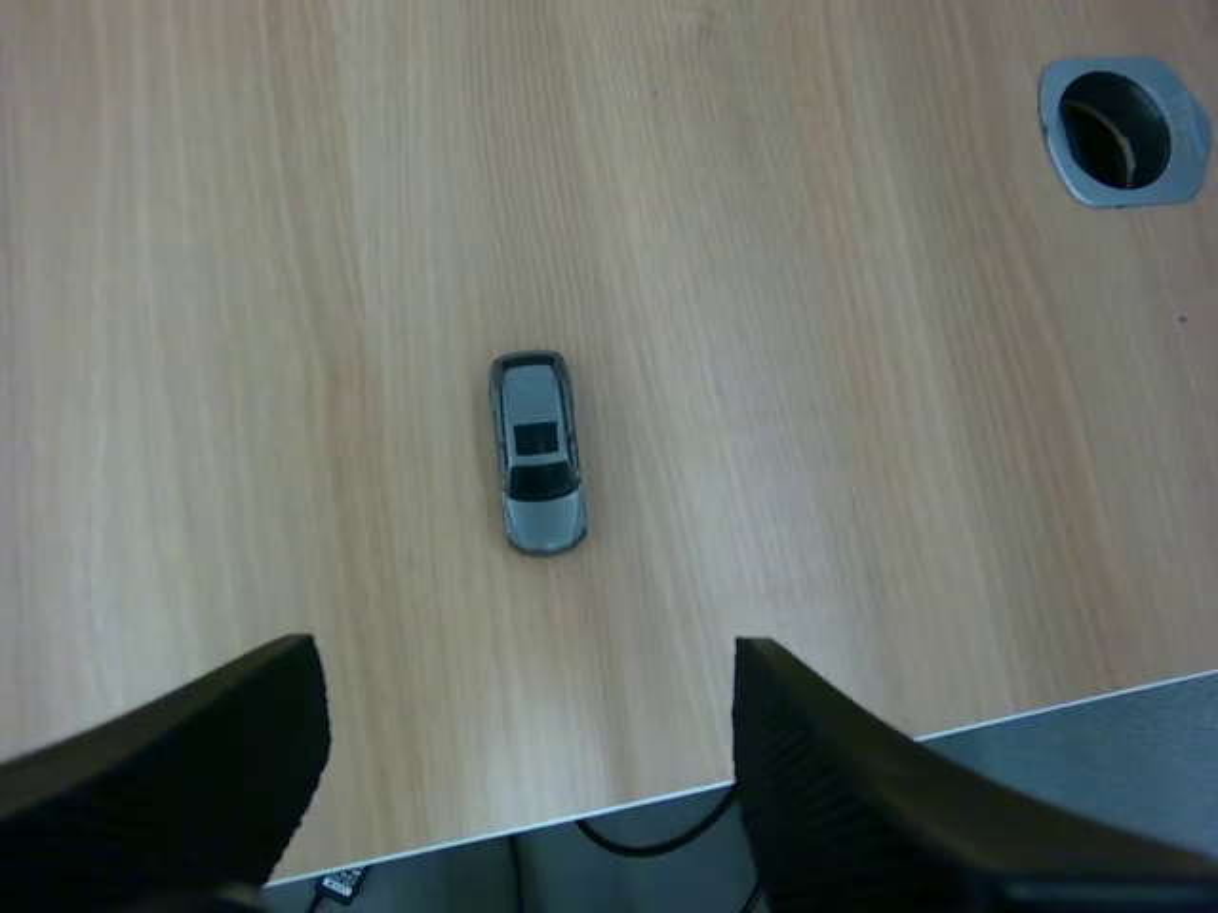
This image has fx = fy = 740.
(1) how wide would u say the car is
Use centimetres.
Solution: 2.5
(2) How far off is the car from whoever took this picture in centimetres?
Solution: 23.6
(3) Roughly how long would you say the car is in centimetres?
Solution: 6.5
